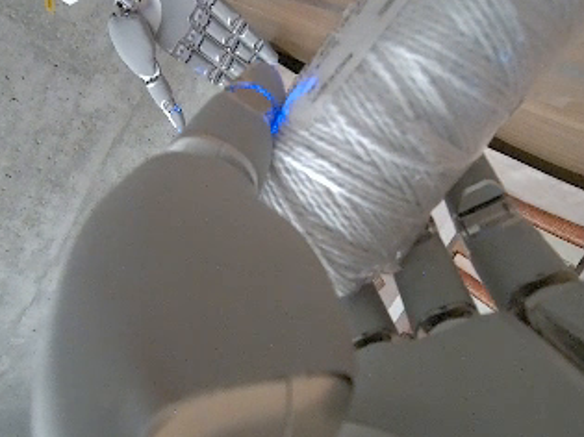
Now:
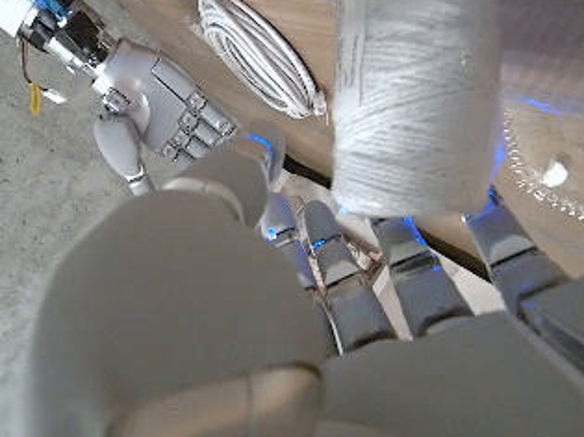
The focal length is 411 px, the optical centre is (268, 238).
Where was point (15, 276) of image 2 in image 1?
[35, 197]
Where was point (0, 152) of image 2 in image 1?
[5, 69]
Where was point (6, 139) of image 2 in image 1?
[9, 55]
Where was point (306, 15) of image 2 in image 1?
out of view
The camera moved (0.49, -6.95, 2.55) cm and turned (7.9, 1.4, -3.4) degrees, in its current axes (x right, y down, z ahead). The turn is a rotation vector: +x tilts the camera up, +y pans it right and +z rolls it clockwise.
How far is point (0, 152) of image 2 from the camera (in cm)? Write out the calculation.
In image 1: (5, 69)
Lens distortion: small, but non-square pixels can throw off triangulation
Depth ≈ 82.6 cm
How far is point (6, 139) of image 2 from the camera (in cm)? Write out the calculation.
In image 1: (9, 55)
Lens distortion: small, but non-square pixels can throw off triangulation
Depth ≈ 82.1 cm
